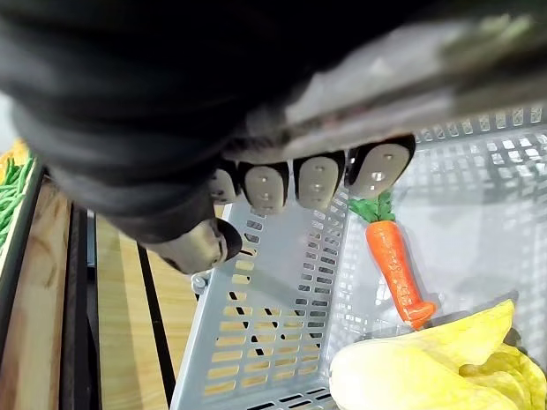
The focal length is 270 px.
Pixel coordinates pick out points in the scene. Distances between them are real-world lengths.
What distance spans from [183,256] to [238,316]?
0.162 metres

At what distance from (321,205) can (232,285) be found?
148 mm

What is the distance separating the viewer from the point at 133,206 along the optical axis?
65 mm

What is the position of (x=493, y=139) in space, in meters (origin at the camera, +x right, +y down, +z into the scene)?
(0.235, -0.069, 0.290)

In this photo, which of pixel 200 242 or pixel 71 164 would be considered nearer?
pixel 71 164

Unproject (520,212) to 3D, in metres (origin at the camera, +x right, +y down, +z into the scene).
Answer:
(0.234, 0.007, 0.253)

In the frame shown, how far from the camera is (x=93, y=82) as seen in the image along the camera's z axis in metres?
0.044

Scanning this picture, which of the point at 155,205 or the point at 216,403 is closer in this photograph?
the point at 155,205

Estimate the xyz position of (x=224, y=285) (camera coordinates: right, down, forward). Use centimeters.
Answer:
(-4.2, 6.8, 22.3)

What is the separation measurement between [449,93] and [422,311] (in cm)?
27.7

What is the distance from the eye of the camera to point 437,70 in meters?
0.046

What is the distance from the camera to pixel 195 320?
0.208 metres

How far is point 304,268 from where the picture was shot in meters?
0.294

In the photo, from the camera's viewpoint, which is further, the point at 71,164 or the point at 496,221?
the point at 496,221

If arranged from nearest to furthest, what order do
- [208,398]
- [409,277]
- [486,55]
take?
[486,55] < [208,398] < [409,277]

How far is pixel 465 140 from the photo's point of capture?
0.307 metres

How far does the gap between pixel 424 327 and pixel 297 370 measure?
0.138m

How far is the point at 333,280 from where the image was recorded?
33.3 cm

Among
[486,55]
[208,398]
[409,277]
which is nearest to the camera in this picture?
[486,55]

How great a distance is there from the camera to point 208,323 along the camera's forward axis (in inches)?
8.28

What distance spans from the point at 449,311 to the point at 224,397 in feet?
0.745

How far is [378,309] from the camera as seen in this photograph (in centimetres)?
29.6

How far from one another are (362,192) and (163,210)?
0.244ft
